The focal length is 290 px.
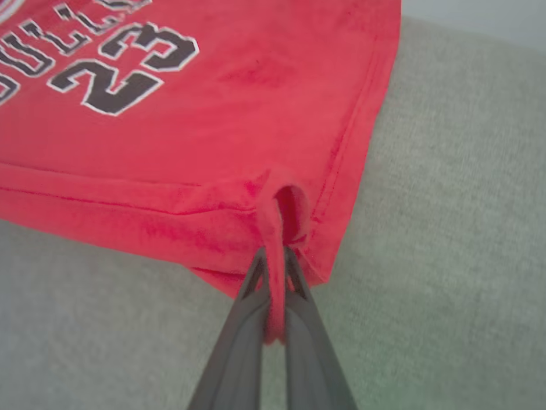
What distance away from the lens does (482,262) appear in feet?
0.482

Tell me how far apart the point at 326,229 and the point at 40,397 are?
0.584ft

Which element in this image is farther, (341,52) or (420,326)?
(341,52)

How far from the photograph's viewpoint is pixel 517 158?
6.69 inches

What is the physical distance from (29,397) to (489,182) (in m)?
0.284

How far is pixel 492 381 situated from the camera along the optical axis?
0.128m

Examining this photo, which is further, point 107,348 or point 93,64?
point 93,64

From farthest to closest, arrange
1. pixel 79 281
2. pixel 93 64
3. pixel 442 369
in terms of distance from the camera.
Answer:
pixel 93 64
pixel 79 281
pixel 442 369

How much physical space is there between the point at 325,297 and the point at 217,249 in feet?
0.195

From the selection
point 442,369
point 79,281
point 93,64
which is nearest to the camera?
point 442,369

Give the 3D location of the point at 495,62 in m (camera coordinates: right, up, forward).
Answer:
(0.165, 0.106, 0.207)

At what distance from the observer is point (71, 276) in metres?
0.163

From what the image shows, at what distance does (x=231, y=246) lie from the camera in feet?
0.439

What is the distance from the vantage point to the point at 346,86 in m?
0.181

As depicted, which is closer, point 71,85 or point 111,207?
point 111,207

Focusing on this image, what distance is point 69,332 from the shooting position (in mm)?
154

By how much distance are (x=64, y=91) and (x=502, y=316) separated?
0.293 meters

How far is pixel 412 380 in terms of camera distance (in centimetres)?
13.1

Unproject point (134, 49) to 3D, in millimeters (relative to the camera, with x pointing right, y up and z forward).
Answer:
(-102, 114, 205)

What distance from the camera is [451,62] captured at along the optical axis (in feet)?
0.681

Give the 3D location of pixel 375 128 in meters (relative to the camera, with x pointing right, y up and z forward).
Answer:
(0.064, 0.048, 0.180)

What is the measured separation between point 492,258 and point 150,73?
0.235m

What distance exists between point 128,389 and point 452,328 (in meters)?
0.163
